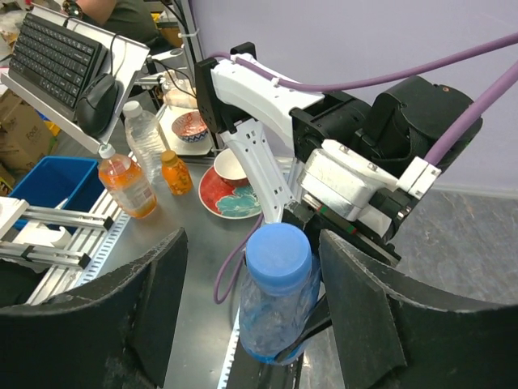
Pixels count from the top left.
Q1. check: width of the blue cap at (278, 247) < 0.7 inches? Write 1 for yes and 0 for no.
A1. 0

Q2. Give me the range from the camera to the blue cap at (278, 247). Give it in inches. Use a full sentence.
A2. As far as I can tell, the blue cap at (278, 247) is 6.1 inches from the camera.

Q3. Estimate the distance from the camera to the blue-labelled bottle. Give it in inches. Use a full sentence.
A3. The estimated depth of the blue-labelled bottle from the camera is 5.9 inches.

